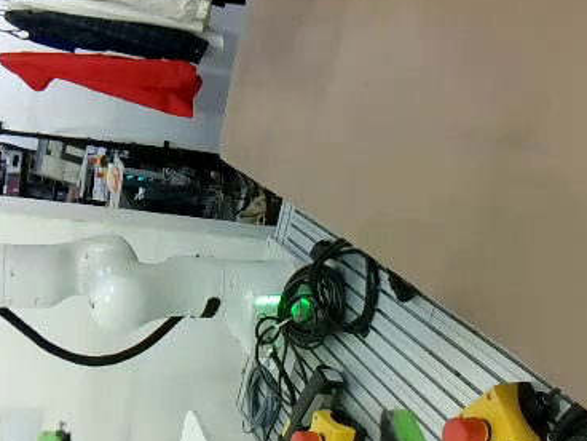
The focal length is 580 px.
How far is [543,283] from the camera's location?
431 mm

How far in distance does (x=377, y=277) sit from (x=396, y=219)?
272mm

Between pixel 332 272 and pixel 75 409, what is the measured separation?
1427 mm

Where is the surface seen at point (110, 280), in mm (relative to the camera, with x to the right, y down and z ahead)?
(-292, 94, 885)

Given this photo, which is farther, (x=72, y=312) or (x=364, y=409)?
(x=72, y=312)

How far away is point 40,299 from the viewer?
86.2 centimetres

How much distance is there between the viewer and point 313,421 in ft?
2.879

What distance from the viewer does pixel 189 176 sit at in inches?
144.56

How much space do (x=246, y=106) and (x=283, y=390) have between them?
0.535 m

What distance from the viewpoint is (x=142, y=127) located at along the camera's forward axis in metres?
2.719

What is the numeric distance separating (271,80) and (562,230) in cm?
64.4

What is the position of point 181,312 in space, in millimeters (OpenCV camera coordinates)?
(-197, 161, 991)

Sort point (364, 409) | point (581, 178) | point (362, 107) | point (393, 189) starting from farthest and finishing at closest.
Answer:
point (364, 409) > point (362, 107) > point (393, 189) > point (581, 178)

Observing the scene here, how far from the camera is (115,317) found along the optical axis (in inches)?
35.30

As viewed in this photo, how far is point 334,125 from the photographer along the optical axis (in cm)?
76.3

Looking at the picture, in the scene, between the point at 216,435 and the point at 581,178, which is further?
the point at 216,435

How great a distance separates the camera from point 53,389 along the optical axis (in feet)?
6.240

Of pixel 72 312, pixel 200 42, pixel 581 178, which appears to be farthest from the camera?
pixel 200 42

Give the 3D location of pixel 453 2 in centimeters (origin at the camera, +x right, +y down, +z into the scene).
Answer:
(16.9, -22.6, 55.6)

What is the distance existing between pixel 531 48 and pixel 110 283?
70.2 cm

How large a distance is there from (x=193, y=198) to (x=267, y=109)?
9.130ft

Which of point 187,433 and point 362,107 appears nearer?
point 362,107

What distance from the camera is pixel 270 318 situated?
104.4 centimetres
